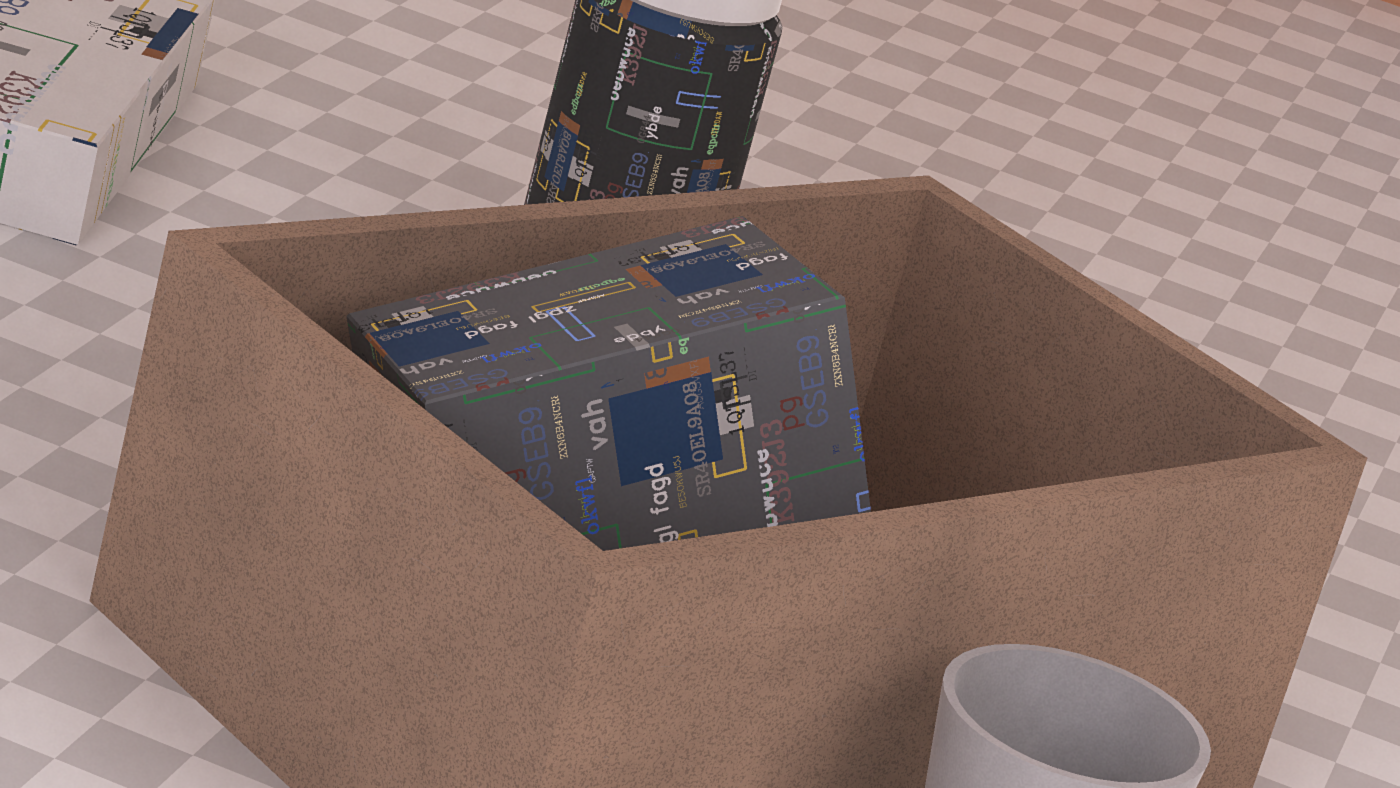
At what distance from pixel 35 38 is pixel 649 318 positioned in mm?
431

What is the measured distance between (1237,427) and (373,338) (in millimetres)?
273

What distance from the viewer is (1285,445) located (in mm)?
1244

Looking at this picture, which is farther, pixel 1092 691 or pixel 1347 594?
pixel 1347 594

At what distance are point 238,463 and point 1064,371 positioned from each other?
29.3 centimetres

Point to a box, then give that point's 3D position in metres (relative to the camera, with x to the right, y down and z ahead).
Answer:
[644, 384], at (-0.015, -0.003, 1.137)

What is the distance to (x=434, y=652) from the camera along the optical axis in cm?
108.9

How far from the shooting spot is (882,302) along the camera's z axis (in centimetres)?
136.2

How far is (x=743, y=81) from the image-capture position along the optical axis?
142.3 centimetres

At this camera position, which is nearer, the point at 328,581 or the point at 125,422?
the point at 328,581

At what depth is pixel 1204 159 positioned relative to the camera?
1.830m

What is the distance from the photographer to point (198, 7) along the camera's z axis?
157.3 centimetres

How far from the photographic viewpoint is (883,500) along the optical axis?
1377 millimetres

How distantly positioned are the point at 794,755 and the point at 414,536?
122 mm

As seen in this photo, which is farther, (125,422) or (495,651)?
(125,422)

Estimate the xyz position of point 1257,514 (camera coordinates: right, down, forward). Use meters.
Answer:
(0.163, 0.035, 1.210)

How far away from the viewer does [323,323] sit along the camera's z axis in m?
1.206

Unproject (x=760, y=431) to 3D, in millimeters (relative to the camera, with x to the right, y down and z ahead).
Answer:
(17, 10, 1154)
